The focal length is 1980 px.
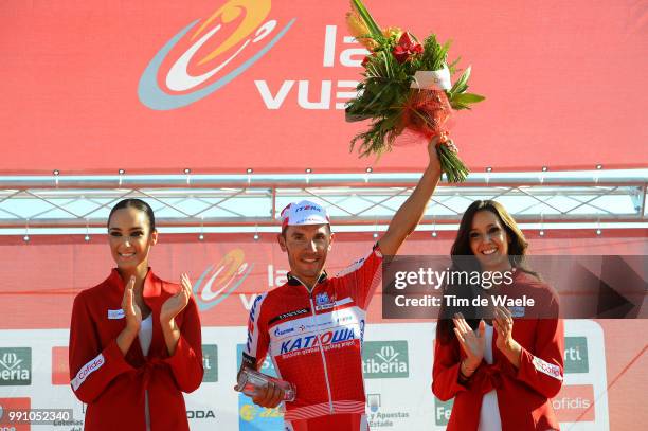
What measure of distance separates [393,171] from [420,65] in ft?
9.06

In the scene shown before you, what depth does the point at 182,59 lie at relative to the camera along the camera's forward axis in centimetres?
1017

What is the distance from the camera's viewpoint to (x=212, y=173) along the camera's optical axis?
9891mm

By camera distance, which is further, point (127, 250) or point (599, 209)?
point (599, 209)

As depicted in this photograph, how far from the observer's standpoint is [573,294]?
9711 mm

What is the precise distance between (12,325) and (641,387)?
314 cm

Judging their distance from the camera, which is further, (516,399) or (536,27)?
(536,27)

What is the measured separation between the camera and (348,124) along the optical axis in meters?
10.2

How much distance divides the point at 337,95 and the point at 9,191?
1.74m

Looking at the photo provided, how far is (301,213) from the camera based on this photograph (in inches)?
297

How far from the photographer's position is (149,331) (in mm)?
7484

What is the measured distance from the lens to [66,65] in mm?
10047

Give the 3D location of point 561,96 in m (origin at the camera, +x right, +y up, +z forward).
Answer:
(1.22, 0.61, 10.20)

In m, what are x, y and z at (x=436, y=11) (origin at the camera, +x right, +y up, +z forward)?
(0.59, 1.07, 10.39)

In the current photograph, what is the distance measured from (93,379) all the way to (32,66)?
322cm

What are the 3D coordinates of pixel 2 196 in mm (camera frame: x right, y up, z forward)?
(-1584, 94, 9766)

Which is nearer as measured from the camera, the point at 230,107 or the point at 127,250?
the point at 127,250

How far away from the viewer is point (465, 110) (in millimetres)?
10117

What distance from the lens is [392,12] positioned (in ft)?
34.2

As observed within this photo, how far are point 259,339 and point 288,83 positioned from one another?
2821 millimetres

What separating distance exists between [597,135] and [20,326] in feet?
10.0
